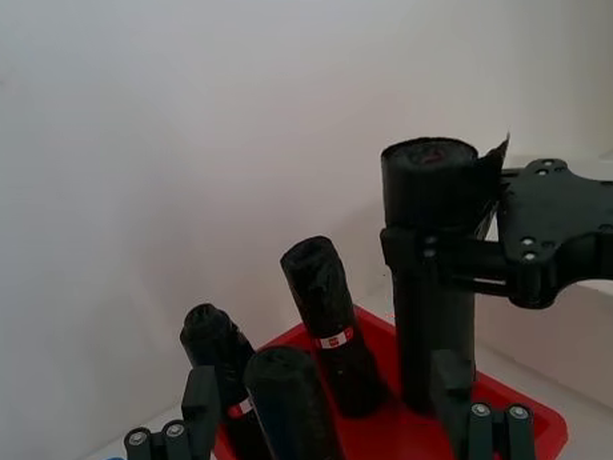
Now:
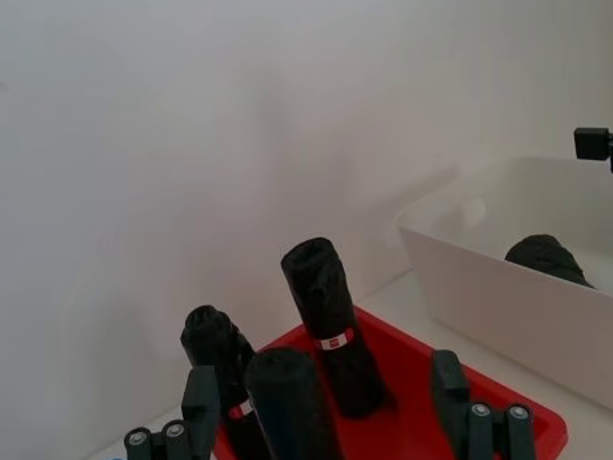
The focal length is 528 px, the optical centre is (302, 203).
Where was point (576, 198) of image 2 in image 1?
hidden
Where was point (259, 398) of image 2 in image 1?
[258, 396]
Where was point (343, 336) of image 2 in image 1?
[342, 335]
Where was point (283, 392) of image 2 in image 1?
[282, 391]
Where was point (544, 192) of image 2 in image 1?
hidden
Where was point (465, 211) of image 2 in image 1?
hidden
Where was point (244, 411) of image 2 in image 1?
[244, 409]
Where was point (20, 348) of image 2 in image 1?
[20, 347]
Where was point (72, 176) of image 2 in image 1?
[72, 174]
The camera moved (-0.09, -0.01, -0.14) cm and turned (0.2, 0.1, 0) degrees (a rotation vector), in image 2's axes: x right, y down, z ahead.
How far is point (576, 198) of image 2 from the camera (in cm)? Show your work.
Match in image 1: hidden, so can't triangulate
Depth by eye: about 55.2 cm
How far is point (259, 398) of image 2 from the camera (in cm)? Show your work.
Match in image 1: (258, 396)
Lens distortion: small
With the camera's turn undone = (258, 396) rotated by (-0.2, -0.1, 0) degrees = (257, 398)
Shift in x = 257 - 259 = -2 px, too small to triangulate
Depth by eye: about 28.0 cm
